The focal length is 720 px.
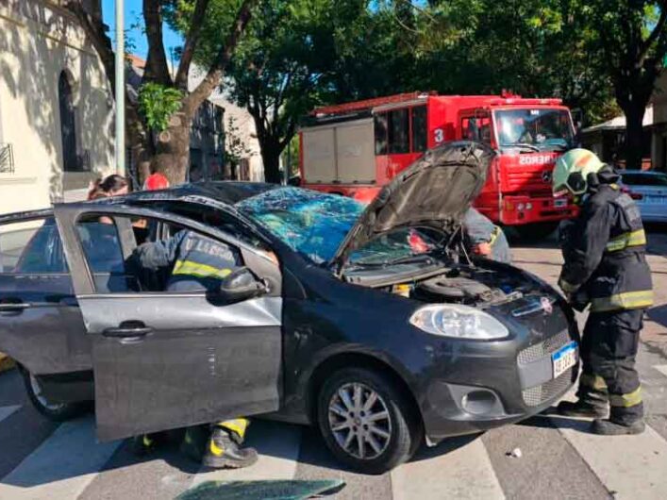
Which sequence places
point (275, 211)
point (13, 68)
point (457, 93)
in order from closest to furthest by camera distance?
1. point (275, 211)
2. point (13, 68)
3. point (457, 93)

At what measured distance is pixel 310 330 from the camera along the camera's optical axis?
3.89 m

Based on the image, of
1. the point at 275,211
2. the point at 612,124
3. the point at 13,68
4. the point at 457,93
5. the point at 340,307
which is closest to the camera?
the point at 340,307

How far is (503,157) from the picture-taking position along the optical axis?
1283 cm

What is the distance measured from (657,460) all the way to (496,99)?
10.4m

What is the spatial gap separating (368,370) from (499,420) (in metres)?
0.73

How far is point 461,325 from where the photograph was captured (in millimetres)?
3733

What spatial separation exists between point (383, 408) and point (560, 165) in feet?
6.43

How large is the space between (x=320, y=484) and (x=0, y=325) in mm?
2210

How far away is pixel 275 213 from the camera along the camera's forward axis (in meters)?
4.59

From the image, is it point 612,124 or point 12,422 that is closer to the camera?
point 12,422

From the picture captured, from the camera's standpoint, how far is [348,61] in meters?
26.9

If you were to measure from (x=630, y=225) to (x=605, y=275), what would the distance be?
332mm

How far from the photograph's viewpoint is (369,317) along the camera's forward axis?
12.4 feet

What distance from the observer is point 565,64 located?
23.5 metres

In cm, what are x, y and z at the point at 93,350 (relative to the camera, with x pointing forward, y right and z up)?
(387, -129, -54)

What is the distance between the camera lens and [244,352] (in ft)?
13.0

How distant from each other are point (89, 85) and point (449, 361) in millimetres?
16557

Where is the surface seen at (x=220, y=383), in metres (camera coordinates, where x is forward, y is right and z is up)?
(3.96, -0.63, -0.74)

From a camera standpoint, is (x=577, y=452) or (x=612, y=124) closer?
(x=577, y=452)

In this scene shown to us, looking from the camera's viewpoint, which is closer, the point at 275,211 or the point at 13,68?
the point at 275,211

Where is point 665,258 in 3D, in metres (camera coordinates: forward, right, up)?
(11.70, 5.45, -0.13)

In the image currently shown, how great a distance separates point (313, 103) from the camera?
1146 inches
